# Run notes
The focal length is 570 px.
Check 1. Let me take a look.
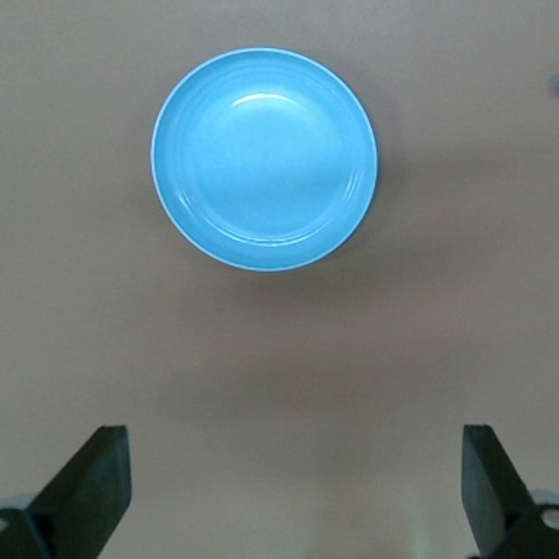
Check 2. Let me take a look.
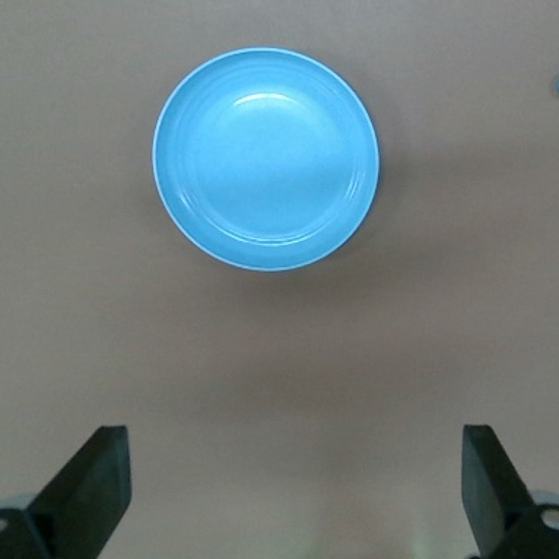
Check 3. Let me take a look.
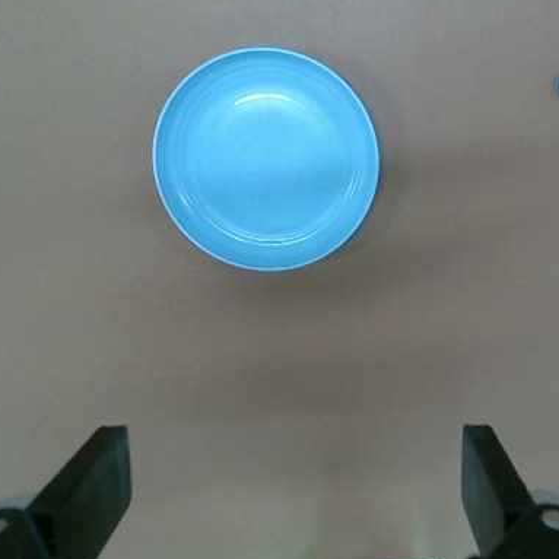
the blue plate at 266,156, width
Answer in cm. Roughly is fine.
20
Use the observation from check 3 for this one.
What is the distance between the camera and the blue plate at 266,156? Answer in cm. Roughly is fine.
51
